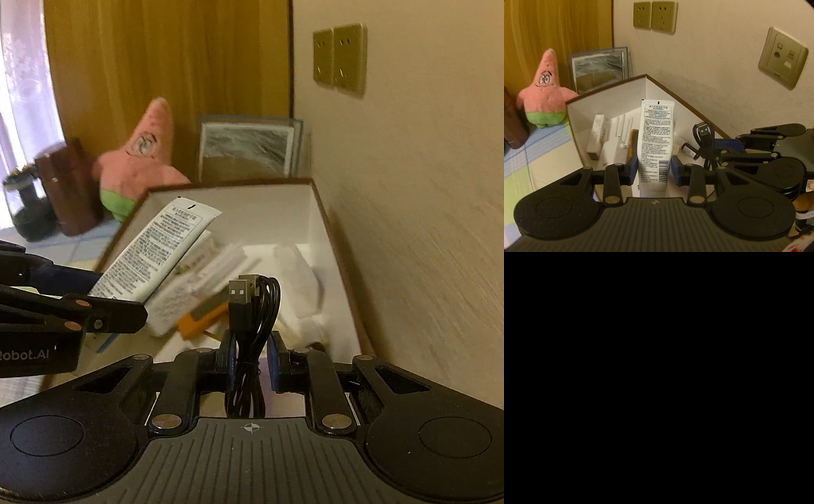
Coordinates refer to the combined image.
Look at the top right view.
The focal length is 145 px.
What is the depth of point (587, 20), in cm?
38.2
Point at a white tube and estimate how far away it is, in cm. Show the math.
Position in the image: (656, 139)
Endpoints: (637, 148), (672, 149)
Size in the image = sqrt((672 - 637)**2 + (149 - 148)**2) = 35 px
True size ~ 4.0 cm
Distance from the camera = focal length * true size / size in the image = 145 * 4.0 / 35 = 16.6 cm
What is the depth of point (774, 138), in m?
0.120
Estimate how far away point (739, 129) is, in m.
0.309
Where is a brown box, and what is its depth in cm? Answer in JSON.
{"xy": [612, 93], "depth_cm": 38.6}
